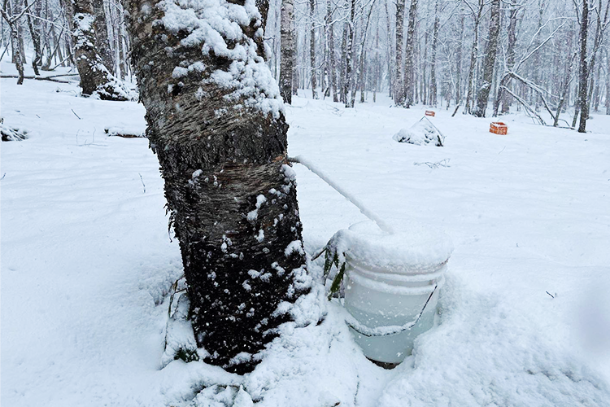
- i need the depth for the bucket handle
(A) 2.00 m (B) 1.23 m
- B
